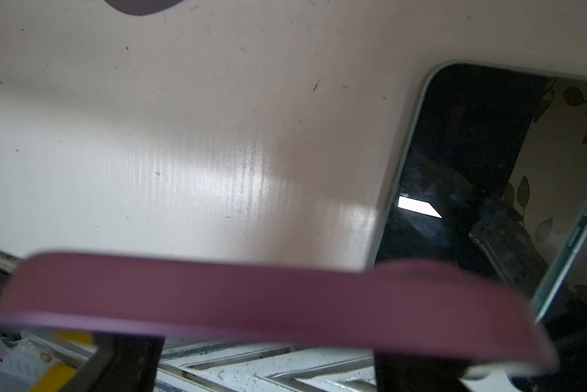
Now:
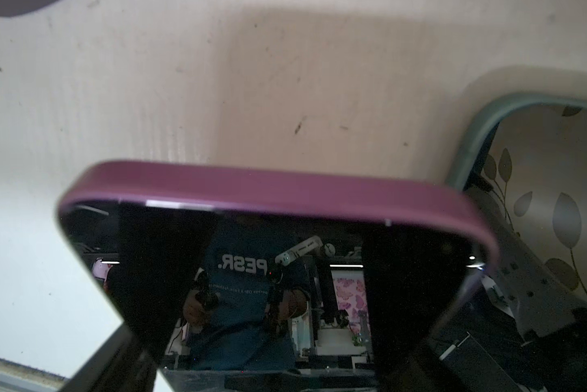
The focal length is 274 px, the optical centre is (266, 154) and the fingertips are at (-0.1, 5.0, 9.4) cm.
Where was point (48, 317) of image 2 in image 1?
[121, 239]
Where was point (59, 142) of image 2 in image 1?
[158, 98]
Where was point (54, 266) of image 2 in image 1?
[135, 194]
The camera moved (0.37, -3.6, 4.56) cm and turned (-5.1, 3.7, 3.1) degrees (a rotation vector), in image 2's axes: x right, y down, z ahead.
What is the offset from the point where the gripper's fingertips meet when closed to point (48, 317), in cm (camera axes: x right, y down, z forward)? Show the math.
Match in image 1: (121, 239)
Lens distortion: small
Corrected for the turn = (121, 239) rotated by (5.1, -3.7, -3.1) degrees = (106, 224)
Shift in y = 224 - 317 = -93 px
Pixels from centre = 224 - 154 = 70 px
Depth = (focal length × move down - pixels from centre × move ahead) / shift = (274 × (-3.6) - 70 × 4.56) / (-93) = (-986.4 - 319.2) / (-93) = -1305.6 / (-93) = 14.0 cm
Right of the camera ≈ -11.2 cm
Down from the camera ≈ 7.8 cm
Offset = (right, down, depth) - fingertips = (-11.2, 7.8, 14.0) - (-0.1, 5.0, 9.4) = (-11.1, 2.8, 4.6) cm
Would closing now pinch that exact spot? no
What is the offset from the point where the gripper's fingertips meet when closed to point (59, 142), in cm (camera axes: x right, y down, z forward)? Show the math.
Match in image 1: (158, 98)
Lens distortion: small
Corrected for the turn = (158, 98) rotated by (5.1, -3.7, -3.1) degrees = (131, 77)
Shift in x = 131 - 59 = 72 px
Pixels from centre = 131 - 266 = -135 px
Depth = (focal length × move right - pixels from centre × move ahead) / shift = (274 × 0.37 - (-135) × 4.56) / 72 = (101.38 - (-615.6)) / 72 = 716.98 / 72 = 10.0 cm
Right of the camera = (x - centre x) × depth / focal length = (59 - 266) × 10.0 / 274 = -7.6 cm
Down from the camera = (y - centre y) × depth / focal length = (142 - 154) × 10.0 / 274 = -0.4 cm
Offset = (right, down, depth) - fingertips = (-7.6, -0.4, 10.0) - (-0.1, 5.0, 9.4) = (-7.5, -5.4, 0.6) cm
Would closing now pinch that exact spot? no
